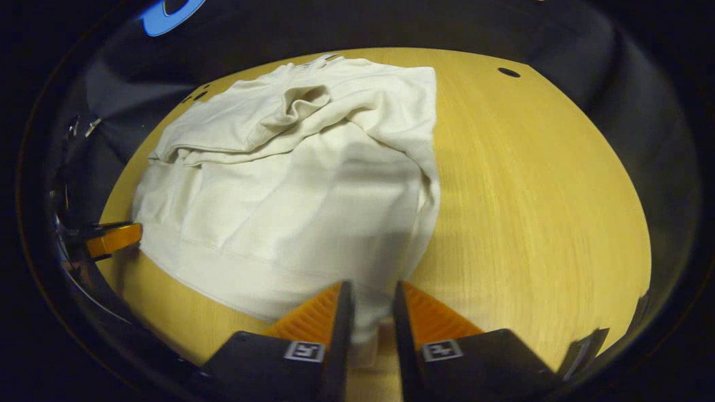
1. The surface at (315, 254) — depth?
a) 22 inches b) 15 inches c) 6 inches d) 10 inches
c)
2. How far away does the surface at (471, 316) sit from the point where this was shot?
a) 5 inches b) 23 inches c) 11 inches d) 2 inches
a)
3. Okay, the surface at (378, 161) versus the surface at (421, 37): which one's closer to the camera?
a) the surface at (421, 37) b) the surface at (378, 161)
b)
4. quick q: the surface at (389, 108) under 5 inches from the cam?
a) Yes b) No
b)
